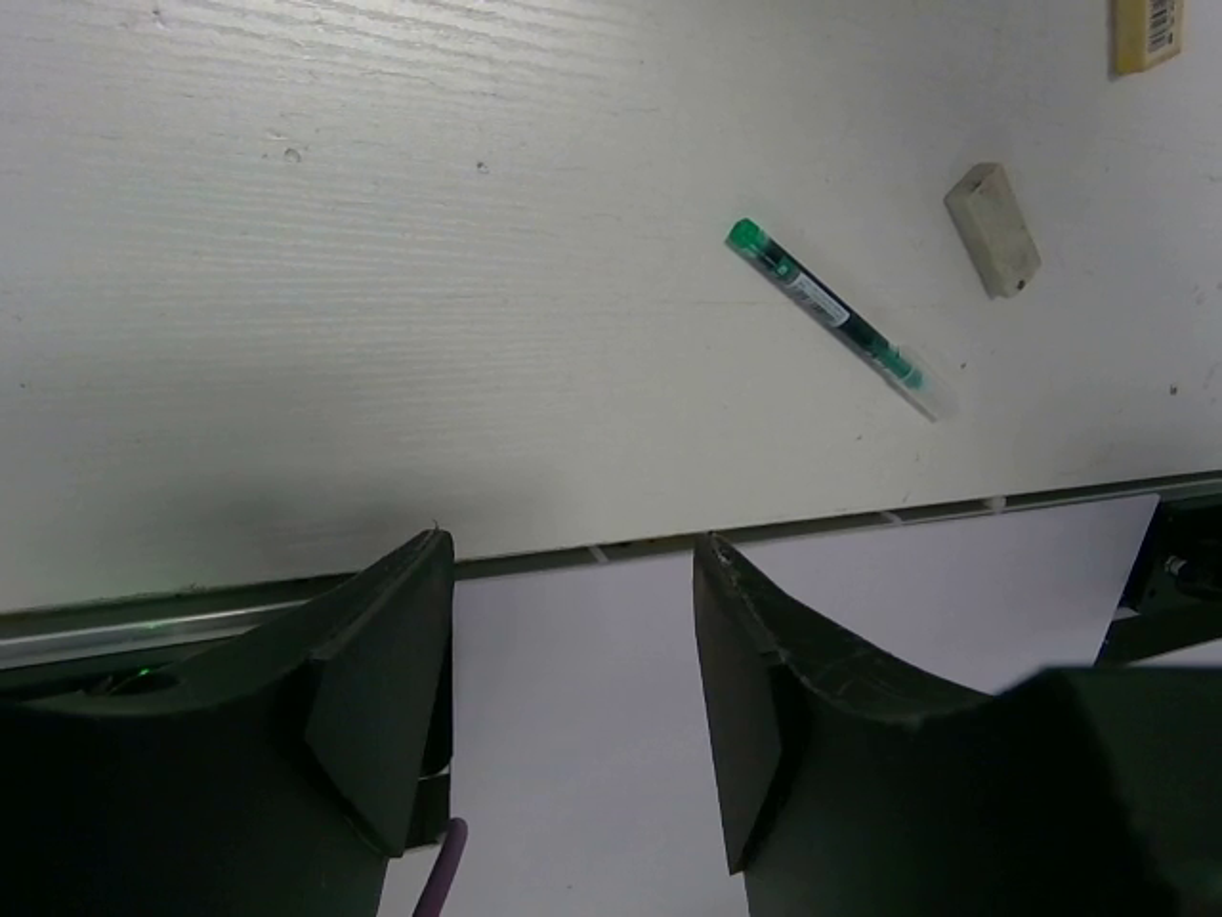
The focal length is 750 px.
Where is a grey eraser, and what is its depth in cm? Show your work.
Pixel: (982, 205)
Edges: (965, 242), (1022, 219)
Size in pixels = sqrt((1022 - 965)^2 + (242 - 219)^2) = 61 px
Real size ≈ 2.4 cm
Distance from the camera = focal length * real size / size in pixels = 750 * 2.4 / 61 = 29.5 cm
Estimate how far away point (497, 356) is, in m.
0.25
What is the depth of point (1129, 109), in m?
0.32
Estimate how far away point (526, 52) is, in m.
0.22
